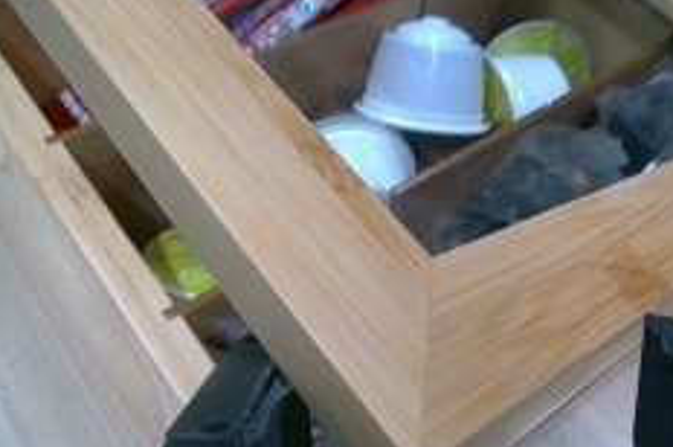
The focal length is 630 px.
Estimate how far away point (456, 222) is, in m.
0.210
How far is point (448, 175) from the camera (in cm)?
19.9
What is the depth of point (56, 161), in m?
0.178
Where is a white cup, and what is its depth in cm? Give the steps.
Position in the image: (422, 97)
Edges: (374, 55), (482, 97)
Size in pixels = sqrt((482 - 374)^2 + (97 - 55)^2) = 116 px
Physical size: about 4.2 cm
Distance from the camera = focal length * physical size / size in pixels = 630 * 4.2 / 116 = 22.8 cm
